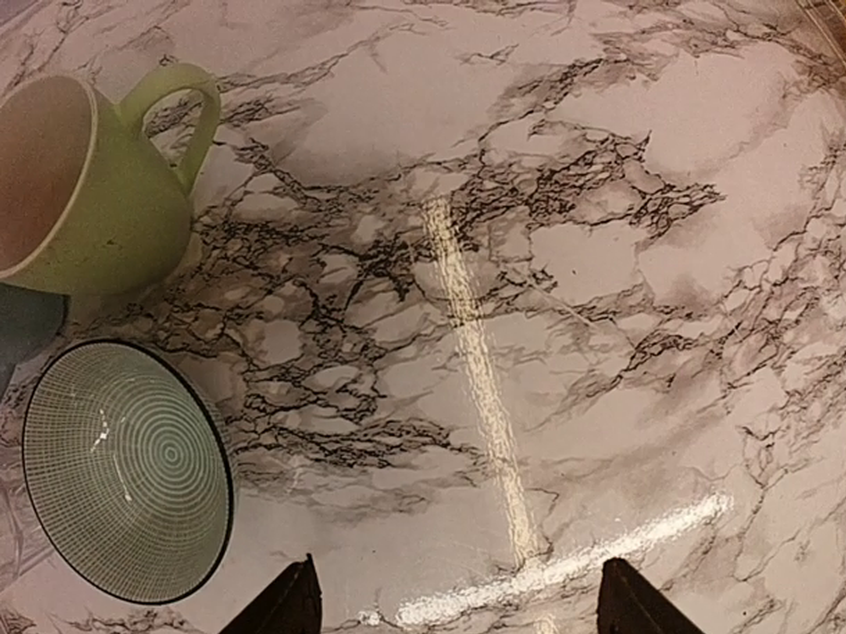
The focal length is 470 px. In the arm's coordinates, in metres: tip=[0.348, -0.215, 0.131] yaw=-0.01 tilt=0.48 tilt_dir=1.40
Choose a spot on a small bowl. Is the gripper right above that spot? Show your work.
Small bowl: at (128, 469)
Where the gripper would land: (437, 469)
Offset right in the image ≈ -0.155 m
Offset up in the image ≈ -0.001 m
Image right, in the arm's axes = (cos(yaw), sin(yaw)) = (cos(-0.01), sin(-0.01)) = (1.000, -0.010)
Image up, in the arm's axes = (-sin(yaw), cos(yaw)) = (0.010, 1.000)
Move = offset right × image right + offset up × image up = -0.155 × (1.000, -0.010) + (-0.001) × (0.010, 1.000) = (-0.155, 0.001) m
New position = tip + move = (0.348, -0.215) + (-0.155, 0.001) = (0.193, -0.214) m
Distance to move = √((-0.155)² + 0.001²) = 0.155 m
Lined up (within 0.02 m)? 0.155 ≥ 0.02, so no
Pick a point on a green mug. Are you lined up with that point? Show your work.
Green mug: at (93, 202)
Where the gripper would land: (437, 469)
Offset right in the image ≈ -0.116 m
Offset up in the image ≈ 0.104 m
Image right, in the arm's axes = (cos(yaw), sin(yaw)) = (cos(-0.01), sin(-0.01)) = (1.000, -0.010)
Image up, in the arm's axes = (-sin(yaw), cos(yaw)) = (0.010, 1.000)
Move = offset right × image right + offset up × image up = -0.116 × (1.000, -0.010) + 0.104 × (0.010, 1.000) = (-0.115, 0.105) m
New position = tip + move = (0.348, -0.215) + (-0.115, 0.105) = (0.233, -0.110) m
Distance to move = √((-0.115)² + 0.105²) = 0.156 m
Lined up (within 0.02 m)? 0.156 ≥ 0.02, so no
